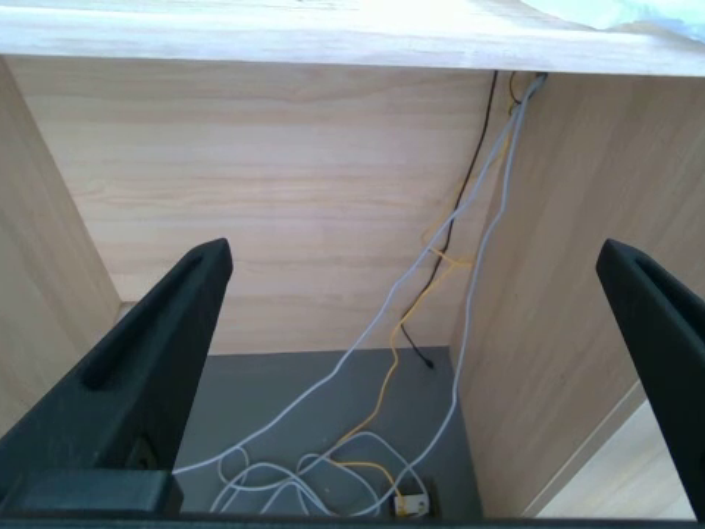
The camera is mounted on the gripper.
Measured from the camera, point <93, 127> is 732 millimetres away.
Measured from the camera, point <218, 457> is 999 millimetres away.
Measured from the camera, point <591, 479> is 605 millimetres away.
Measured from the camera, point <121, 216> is 853 millimetres away.
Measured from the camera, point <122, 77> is 682 millimetres away.
